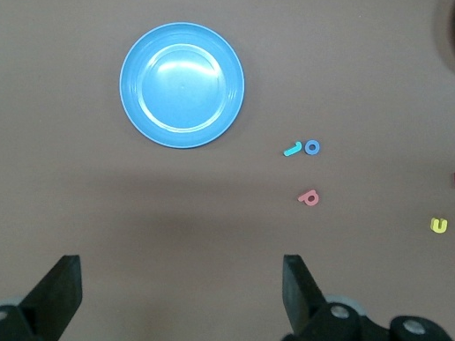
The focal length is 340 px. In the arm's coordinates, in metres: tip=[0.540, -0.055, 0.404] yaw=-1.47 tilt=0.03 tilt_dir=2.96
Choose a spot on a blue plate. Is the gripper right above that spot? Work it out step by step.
Blue plate: pixel (181, 77)
Going straight down, the gripper lands at: (200, 143)
Error right in the picture ≈ -0.029 m
Error up in the picture ≈ 0.107 m
Picture right, in the arm's axes = (cos(yaw), sin(yaw)) = (cos(-1.47), sin(-1.47)) = (0.101, -0.995)
Picture up, in the arm's axes = (-sin(yaw), cos(yaw)) = (0.995, 0.101)
Move = error right × picture right + error up × picture up = -0.029 × (0.101, -0.995) + 0.107 × (0.995, 0.101) = (0.104, 0.040) m
Goal = tip + move = (0.540, -0.055) + (0.104, 0.040) = (0.644, -0.015) m
Distance to move = √(0.104² + 0.040²) = 0.111 m
Lined up (within 0.02 m)? 0.111 ≥ 0.02, so no
